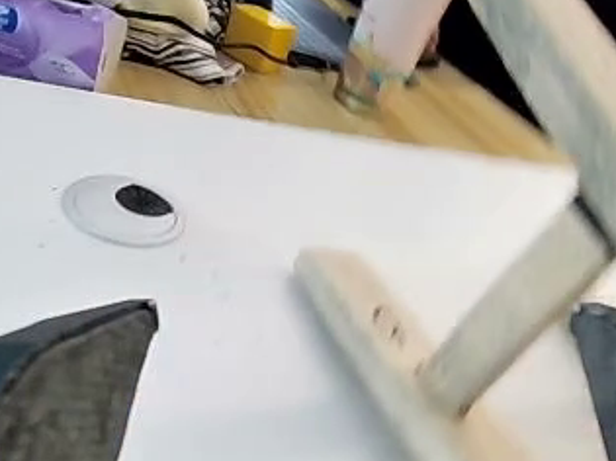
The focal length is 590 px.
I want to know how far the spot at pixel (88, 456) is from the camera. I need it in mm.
About 78 millimetres from the camera.

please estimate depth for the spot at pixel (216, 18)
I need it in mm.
Roughly 557 millimetres.

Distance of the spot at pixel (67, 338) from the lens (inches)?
About 2.9 inches.

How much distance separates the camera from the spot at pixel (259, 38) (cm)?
Close to 57.1 centimetres.

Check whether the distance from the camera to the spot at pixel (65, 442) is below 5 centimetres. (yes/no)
No

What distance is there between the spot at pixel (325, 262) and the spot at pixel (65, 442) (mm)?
About 230 millimetres apart.

